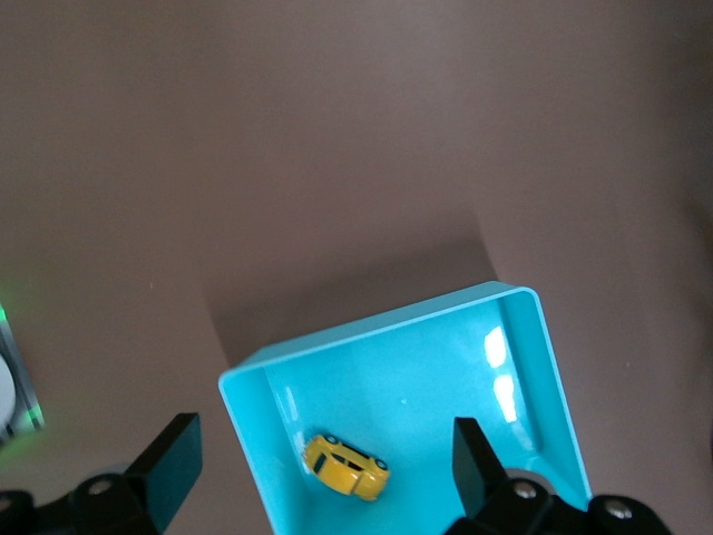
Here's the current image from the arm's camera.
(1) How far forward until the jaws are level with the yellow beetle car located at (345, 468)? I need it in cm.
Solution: 31.0cm
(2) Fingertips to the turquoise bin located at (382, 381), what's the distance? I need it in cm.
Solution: 36.7cm
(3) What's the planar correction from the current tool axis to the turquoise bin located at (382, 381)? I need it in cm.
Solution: 4.2cm to the right, 11.7cm down
